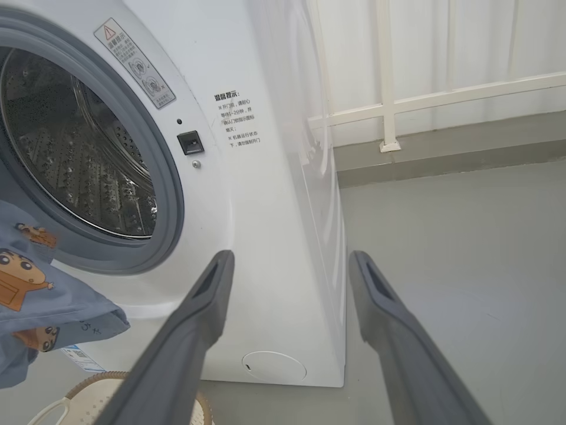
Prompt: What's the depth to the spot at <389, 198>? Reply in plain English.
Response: Relative to the camera, the spot at <389, 198> sits at a depth of 0.931 meters.

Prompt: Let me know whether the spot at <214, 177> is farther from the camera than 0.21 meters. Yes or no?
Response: Yes

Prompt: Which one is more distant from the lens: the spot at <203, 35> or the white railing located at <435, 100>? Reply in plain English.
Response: In this photo, of the spot at <203, 35> and the white railing located at <435, 100>, the more distant one is the white railing located at <435, 100>.

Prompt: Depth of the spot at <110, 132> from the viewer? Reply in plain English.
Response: The camera depth at the spot at <110, 132> is 0.647 meters.

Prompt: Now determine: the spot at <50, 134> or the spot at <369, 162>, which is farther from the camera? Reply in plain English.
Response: Comparing the spot at <369, 162> and the spot at <50, 134>, the more distant object is the spot at <369, 162>.

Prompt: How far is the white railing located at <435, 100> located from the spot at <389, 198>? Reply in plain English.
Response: In the real scene, the white railing located at <435, 100> and the spot at <389, 198> are separated by 0.358 meters, point to point.

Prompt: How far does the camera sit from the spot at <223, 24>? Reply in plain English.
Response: The estimated depth of the spot at <223, 24> from the camera is 0.207 meters.

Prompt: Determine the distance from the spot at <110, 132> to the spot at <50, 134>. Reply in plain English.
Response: The vector from the spot at <110, 132> to the spot at <50, 134> has a length of 0.119 meters.

